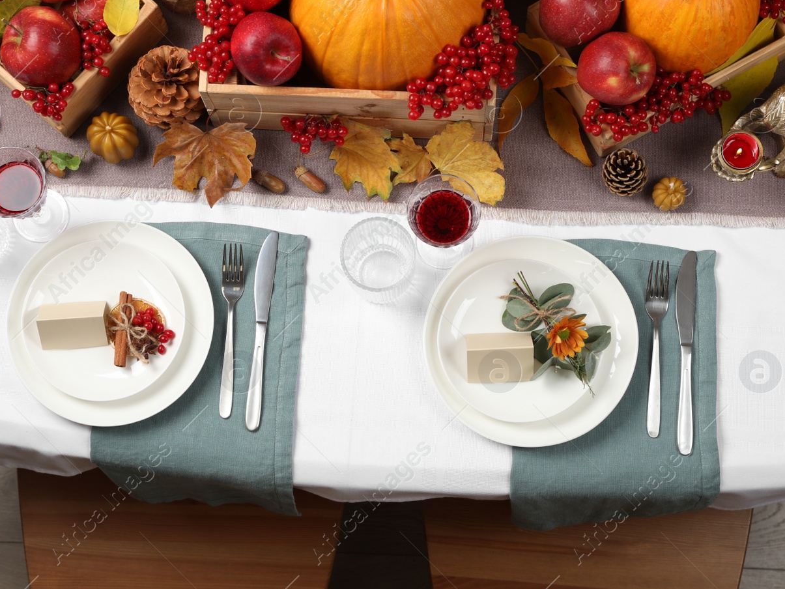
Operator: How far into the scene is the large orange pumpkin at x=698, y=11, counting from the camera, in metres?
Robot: approx. 0.830 m
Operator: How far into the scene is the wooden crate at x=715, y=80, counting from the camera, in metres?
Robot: approx. 0.882 m
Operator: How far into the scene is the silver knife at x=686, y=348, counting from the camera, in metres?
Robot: approx. 0.907 m
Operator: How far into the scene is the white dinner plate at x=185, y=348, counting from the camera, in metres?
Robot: approx. 0.889 m
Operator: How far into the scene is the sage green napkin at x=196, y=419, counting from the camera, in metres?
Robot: approx. 0.898 m
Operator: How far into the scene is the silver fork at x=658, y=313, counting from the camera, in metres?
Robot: approx. 0.913 m
